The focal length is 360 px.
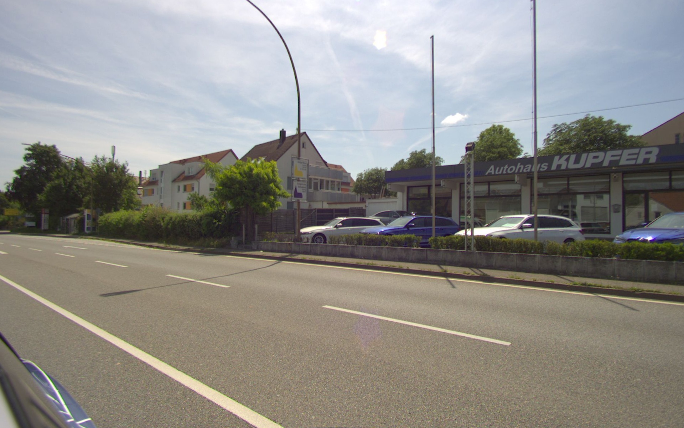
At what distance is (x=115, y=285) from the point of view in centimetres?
854

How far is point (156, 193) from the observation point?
64.9m

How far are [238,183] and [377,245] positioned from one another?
8.34 m

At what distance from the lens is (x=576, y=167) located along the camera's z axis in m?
16.4

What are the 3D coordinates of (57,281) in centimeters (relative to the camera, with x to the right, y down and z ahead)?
(-716, 172, 912)

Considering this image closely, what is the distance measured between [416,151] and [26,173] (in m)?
62.3

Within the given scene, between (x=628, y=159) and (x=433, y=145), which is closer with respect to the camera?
(x=433, y=145)

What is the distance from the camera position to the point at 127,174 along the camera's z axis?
45013 millimetres

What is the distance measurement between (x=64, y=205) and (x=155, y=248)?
132ft

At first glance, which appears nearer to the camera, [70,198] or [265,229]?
[265,229]

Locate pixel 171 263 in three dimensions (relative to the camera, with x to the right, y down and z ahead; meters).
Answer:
(-6.08, 1.79, 13.06)

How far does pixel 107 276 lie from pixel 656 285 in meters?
12.9

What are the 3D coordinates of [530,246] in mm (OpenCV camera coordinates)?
(5054, 852, 9254)

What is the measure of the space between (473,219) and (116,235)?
118 feet

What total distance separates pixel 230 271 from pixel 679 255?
35.1 ft

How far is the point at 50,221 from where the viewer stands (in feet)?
172

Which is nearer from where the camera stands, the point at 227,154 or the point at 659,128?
the point at 659,128

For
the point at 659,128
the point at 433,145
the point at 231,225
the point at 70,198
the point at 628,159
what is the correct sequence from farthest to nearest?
the point at 70,198, the point at 659,128, the point at 231,225, the point at 628,159, the point at 433,145

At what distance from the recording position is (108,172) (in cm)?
4365

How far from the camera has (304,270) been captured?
10.5 m

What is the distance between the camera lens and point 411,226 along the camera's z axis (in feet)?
46.6

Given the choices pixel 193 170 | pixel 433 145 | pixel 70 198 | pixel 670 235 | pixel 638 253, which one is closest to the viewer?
pixel 638 253

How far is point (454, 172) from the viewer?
789 inches
